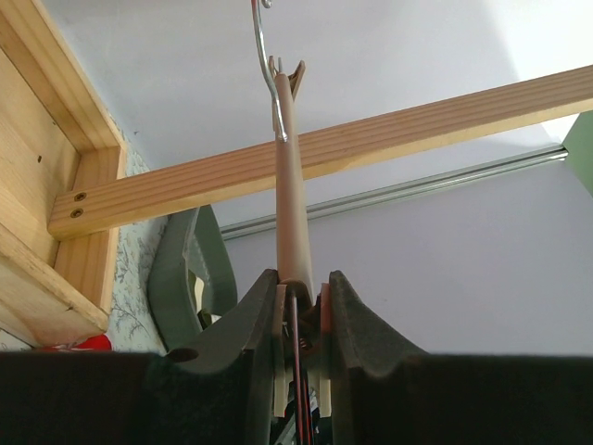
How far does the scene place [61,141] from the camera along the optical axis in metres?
0.40

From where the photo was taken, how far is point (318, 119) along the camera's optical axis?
0.70 m

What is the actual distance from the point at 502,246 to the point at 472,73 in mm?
400

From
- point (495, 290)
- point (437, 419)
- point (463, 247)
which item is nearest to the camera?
point (437, 419)

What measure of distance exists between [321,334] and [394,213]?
2.844 ft

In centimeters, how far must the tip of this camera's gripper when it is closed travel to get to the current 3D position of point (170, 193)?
23.0

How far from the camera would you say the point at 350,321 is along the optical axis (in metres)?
0.09

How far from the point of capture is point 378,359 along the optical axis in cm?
7.1

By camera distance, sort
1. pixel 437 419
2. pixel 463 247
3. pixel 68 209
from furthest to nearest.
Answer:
1. pixel 463 247
2. pixel 68 209
3. pixel 437 419

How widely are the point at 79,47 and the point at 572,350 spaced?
970 millimetres

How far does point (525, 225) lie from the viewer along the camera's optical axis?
0.89 metres

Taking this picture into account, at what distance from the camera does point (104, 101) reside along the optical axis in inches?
23.40

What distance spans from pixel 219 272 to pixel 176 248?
0.978ft

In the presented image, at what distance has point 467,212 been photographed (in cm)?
92.7

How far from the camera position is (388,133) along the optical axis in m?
0.35

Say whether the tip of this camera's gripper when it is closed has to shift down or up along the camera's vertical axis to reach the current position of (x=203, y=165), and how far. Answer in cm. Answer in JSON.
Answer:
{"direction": "up", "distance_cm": 7.2}

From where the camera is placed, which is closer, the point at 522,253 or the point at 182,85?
the point at 182,85

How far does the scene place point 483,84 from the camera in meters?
0.70

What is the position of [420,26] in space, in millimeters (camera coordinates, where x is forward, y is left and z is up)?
(586, -184, 292)

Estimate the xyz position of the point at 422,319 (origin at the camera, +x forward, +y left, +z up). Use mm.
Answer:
(827, -266, -204)

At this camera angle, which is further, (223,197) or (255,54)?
(255,54)

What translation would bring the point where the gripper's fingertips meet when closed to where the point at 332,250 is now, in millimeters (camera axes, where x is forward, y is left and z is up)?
(779, -81, -45)

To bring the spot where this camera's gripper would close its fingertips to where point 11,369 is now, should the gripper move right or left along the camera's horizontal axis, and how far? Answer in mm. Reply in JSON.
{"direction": "left", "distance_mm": 27}

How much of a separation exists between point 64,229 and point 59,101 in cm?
13.3

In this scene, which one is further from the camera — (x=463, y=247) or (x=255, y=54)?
(x=463, y=247)

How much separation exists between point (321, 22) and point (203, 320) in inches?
18.03

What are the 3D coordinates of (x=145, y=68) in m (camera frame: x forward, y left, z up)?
(0.558, 0.208, 0.214)
